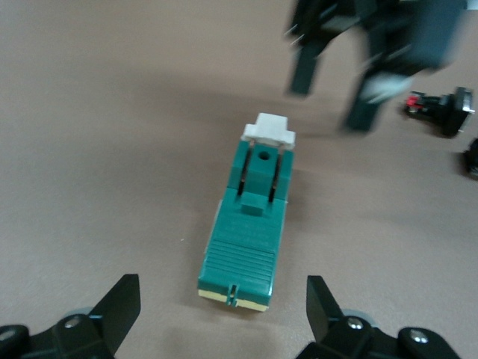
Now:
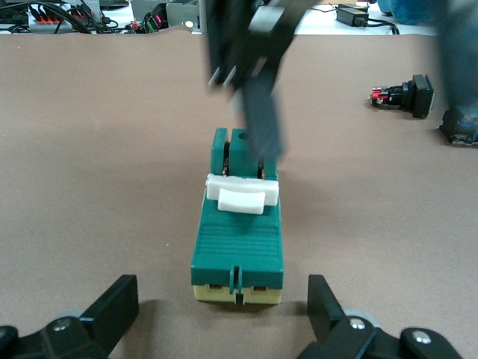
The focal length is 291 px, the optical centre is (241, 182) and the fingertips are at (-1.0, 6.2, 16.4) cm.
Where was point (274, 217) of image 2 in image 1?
[273, 243]
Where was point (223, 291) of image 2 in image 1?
[222, 296]
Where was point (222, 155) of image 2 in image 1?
[240, 173]
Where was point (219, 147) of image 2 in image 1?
[239, 166]
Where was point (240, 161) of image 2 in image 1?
[255, 179]
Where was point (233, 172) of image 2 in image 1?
[248, 187]
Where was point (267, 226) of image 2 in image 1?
[266, 251]
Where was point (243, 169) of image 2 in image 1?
[257, 186]
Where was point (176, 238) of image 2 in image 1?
[191, 235]
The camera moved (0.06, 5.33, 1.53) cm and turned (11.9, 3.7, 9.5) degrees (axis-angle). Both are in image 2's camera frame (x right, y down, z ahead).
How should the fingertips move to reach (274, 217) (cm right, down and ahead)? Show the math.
In image 1: (273, 243)
Lens distortion: small
With the camera's turn undone = (273, 243) rotated by (-11.9, -3.7, -9.5) degrees = (271, 304)
Disparity in y = 304 - 217 = 87 px
Pixels from centre = 304 - 182 = 122 px
Depth = (focal length * move down - pixels from centre * move ahead) / disparity = (291 * 5.33 - 122 * 1.53) / 87 = (1551.03 - 186.66) / 87 = 1364.37 / 87 = 15.7 cm
Right of the camera = (x - centre x) * depth / focal length = (274 - 241) * 15.7 / 291 = 1.8 cm
Down from the camera = (y - centre y) * depth / focal length = (217 - 182) * 15.7 / 291 = 1.9 cm
From the fingertips = (right, down, depth) - fingertips = (1.8, 1.9, 15.7) - (-1.0, 6.2, 16.4) = (2.8, -4.3, -0.7) cm
Between the fingers? no
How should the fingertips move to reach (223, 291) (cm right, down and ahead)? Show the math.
In image 1: (222, 296)
Lens distortion: small
With the camera's turn undone = (222, 296) rotated by (-11.9, -3.7, -9.5) degrees = (227, 377)
Disparity in y = 377 - 291 = 86 px
Pixels from centre = 377 - 182 = 195 px
Depth = (focal length * move down - pixels from centre * move ahead) / disparity = (291 * 5.33 - 195 * 1.53) / 86 = (1551.03 - 298.35) / 86 = 1252.68 / 86 = 14.6 cm
Right of the camera = (x - centre x) * depth / focal length = (223 - 241) * 14.6 / 291 = -0.9 cm
Down from the camera = (y - centre y) * depth / focal length = (291 - 182) * 14.6 / 291 = 5.5 cm
From the fingertips = (right, down, depth) - fingertips = (-0.9, 5.5, 14.6) - (-1.0, 6.2, 16.4) = (0.1, -0.7, -1.8) cm
Between the fingers? yes
